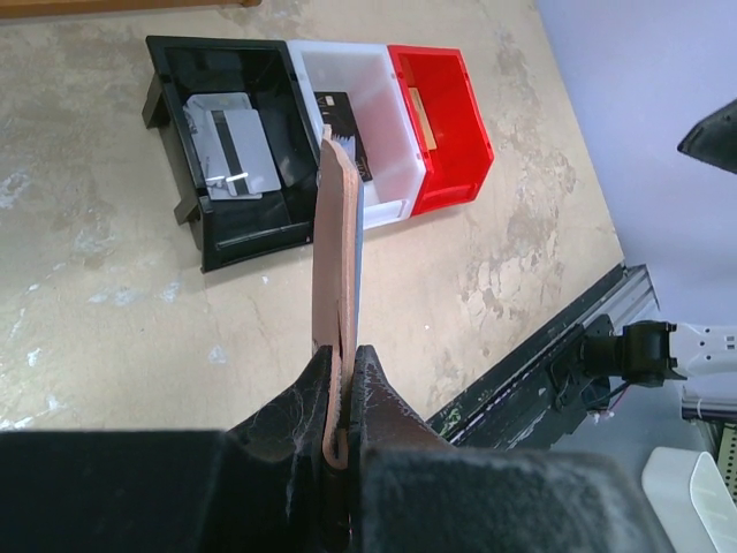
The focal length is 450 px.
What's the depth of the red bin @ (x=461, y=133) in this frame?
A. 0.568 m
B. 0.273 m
A. 0.568 m
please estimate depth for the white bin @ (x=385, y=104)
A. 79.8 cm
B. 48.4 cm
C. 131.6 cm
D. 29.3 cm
B. 48.4 cm
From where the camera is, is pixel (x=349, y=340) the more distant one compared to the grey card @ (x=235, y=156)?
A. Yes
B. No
B. No
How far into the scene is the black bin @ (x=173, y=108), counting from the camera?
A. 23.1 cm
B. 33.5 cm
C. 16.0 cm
B. 33.5 cm
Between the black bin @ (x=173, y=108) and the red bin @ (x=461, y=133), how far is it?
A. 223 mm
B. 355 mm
B. 355 mm
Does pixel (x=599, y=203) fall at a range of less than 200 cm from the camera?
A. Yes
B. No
A. Yes
